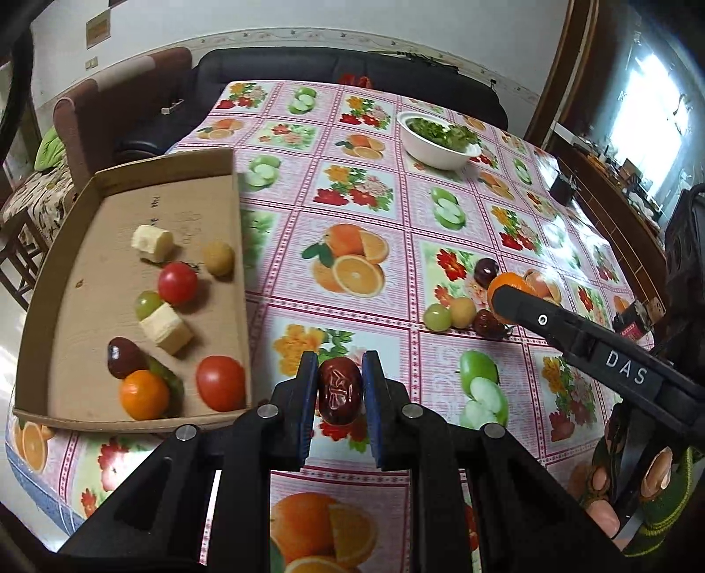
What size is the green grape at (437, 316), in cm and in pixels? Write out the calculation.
Actual size ≈ 2.4 cm
Edge pixels: (437, 303), (437, 332)
Size in pixels = 332 - 303 = 29 px
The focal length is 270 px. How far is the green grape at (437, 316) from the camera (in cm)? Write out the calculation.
Depth = focal length * actual size / size in pixels = 270 * 2.4 / 29 = 22.3 cm
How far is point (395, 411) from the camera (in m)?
0.08
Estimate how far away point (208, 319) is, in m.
0.19
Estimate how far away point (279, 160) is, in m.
0.34
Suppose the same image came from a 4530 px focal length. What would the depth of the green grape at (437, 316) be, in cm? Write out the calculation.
Depth = focal length * actual size / size in pixels = 4530 * 2.4 / 29 = 374.9 cm
